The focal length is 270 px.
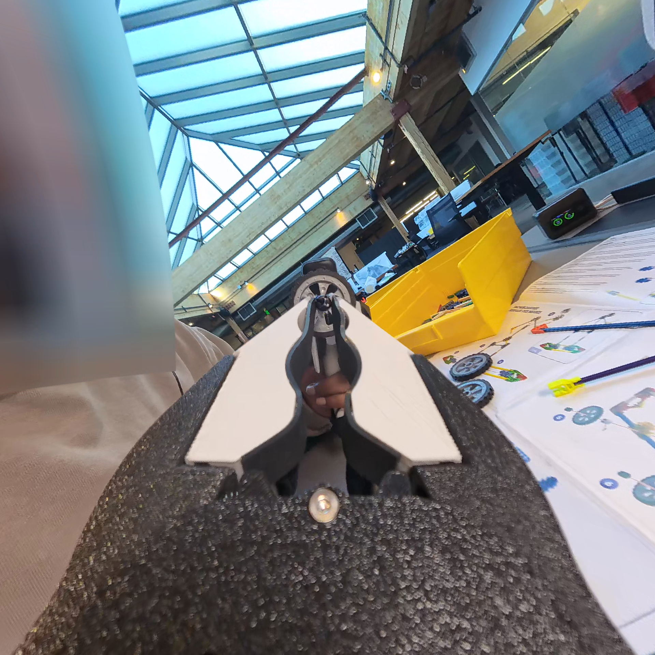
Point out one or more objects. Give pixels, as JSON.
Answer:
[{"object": "wheel", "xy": [322, 288]}]

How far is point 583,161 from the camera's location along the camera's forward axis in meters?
4.273

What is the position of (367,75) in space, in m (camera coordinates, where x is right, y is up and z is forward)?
(0.687, 4.313, 4.711)

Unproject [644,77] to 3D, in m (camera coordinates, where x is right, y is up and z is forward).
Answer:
(3.640, 2.873, 3.155)

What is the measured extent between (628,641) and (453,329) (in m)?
0.292

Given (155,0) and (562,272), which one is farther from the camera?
(155,0)

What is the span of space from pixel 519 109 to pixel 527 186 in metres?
3.056

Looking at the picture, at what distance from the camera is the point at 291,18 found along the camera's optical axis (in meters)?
3.872

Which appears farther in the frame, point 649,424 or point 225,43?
point 225,43

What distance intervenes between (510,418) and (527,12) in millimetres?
5845

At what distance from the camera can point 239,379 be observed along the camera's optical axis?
3.33 inches

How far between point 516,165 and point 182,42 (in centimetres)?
459.1

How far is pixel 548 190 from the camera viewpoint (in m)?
4.957

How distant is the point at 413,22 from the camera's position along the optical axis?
3.614 meters

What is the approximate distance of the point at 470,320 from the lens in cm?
33.9

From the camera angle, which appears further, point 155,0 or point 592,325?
point 155,0

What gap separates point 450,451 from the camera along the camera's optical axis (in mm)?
65

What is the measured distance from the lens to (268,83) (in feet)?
15.833
